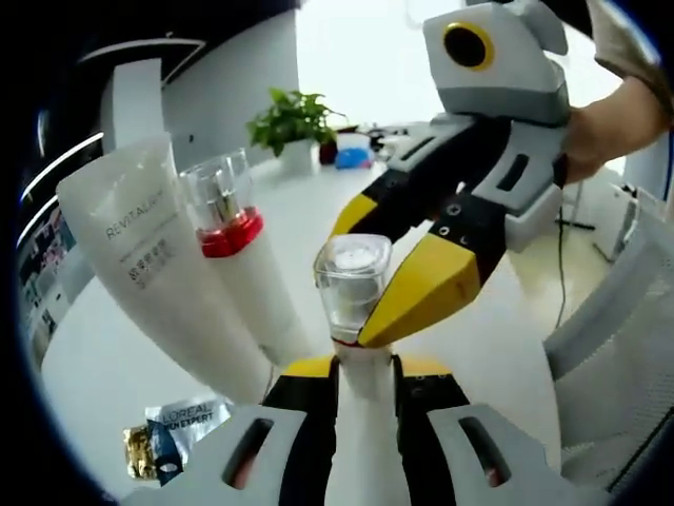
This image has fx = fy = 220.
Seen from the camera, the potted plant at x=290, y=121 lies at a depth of 0.69m.
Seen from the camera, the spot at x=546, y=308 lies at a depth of 0.18m.
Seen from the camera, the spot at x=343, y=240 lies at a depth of 0.09m.
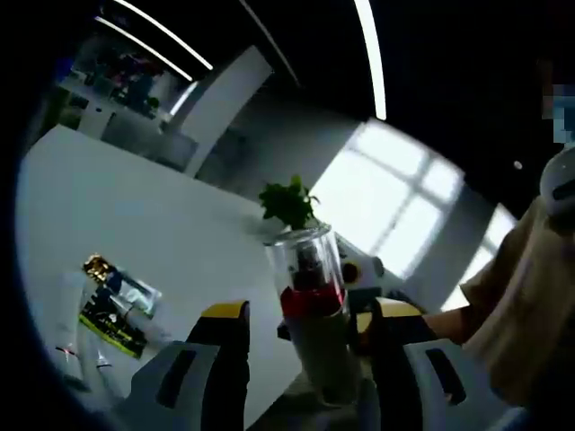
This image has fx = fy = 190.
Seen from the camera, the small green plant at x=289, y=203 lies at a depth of 1.06m.
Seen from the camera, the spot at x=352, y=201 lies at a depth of 2.44m.
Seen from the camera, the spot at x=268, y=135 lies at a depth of 2.89m.
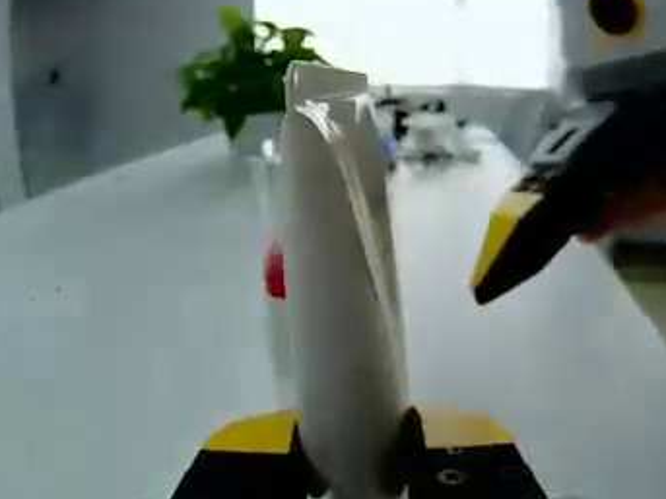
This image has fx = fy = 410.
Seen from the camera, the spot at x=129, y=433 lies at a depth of 0.22m.
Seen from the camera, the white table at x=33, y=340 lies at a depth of 0.30m.
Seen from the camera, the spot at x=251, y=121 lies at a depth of 0.82m.
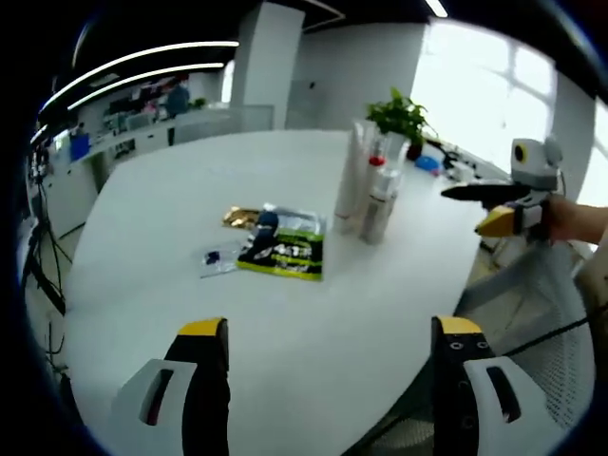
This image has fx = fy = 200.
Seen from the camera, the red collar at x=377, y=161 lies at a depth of 0.30m.
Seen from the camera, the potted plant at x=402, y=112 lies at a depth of 0.87m.
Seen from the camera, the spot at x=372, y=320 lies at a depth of 0.22m.
